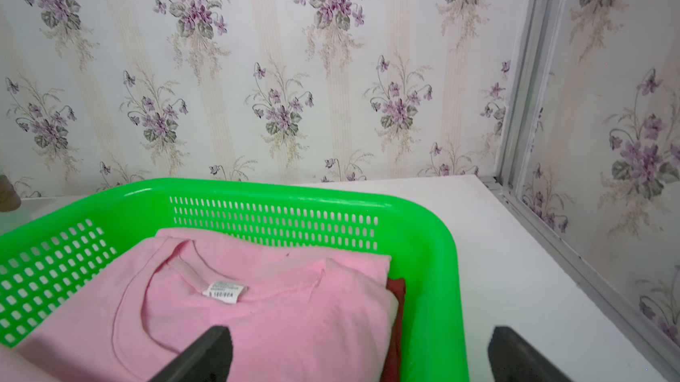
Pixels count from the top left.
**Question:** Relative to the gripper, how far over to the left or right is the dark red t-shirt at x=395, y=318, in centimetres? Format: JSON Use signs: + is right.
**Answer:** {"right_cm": 3.0}

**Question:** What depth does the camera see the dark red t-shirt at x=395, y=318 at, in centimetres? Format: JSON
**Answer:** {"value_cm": 20.5}

